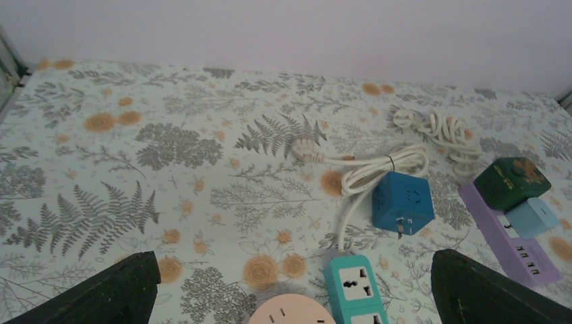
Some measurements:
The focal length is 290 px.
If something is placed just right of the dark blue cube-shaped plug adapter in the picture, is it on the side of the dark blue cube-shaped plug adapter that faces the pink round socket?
no

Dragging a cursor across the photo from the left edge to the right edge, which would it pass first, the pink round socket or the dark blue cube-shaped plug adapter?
the pink round socket

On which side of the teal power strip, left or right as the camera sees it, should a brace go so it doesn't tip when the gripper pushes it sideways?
right

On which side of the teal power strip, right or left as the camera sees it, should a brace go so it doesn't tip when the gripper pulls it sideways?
left

